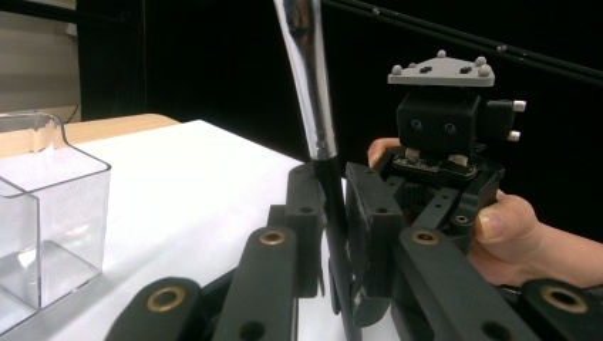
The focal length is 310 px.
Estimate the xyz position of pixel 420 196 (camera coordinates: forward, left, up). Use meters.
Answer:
(0.176, -0.067, -0.015)

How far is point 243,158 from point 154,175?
0.494 feet

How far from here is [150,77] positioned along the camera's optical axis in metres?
1.373

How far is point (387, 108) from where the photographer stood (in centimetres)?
101.6

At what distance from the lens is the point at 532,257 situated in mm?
207

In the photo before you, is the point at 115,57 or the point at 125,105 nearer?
the point at 115,57

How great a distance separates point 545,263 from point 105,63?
143.9 cm

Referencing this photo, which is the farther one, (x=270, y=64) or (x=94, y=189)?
(x=270, y=64)

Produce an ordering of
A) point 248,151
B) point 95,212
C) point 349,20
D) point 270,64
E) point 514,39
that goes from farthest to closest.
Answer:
point 270,64
point 349,20
point 514,39
point 248,151
point 95,212

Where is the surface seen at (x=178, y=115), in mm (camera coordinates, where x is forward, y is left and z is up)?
(1356, 543, 242)

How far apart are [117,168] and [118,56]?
3.622 ft

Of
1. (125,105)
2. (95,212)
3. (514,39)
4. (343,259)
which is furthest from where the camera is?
(125,105)

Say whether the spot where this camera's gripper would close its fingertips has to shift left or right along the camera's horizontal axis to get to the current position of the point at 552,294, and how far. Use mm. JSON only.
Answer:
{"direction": "right", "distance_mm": 35}

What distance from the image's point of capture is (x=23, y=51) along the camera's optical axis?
1.279 m

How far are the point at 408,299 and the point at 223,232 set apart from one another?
0.257m

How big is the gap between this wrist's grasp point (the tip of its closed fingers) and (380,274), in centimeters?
4.2

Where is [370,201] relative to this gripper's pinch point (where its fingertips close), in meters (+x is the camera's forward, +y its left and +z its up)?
(-0.034, -0.008, 0.000)

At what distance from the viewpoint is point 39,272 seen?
0.555 ft

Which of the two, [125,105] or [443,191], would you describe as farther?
[125,105]

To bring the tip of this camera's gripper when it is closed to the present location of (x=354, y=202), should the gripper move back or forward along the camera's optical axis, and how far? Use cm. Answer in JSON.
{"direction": "back", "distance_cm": 2.6}

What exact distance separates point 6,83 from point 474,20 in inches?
68.96

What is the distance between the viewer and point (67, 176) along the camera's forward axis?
0.651 ft

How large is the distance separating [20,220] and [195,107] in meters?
1.238

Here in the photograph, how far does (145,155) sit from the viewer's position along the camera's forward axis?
1.301 feet

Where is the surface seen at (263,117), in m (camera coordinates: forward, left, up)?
(1.182, 0.145, 0.204)

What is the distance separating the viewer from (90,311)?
7.54 inches

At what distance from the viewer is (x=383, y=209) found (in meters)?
0.076
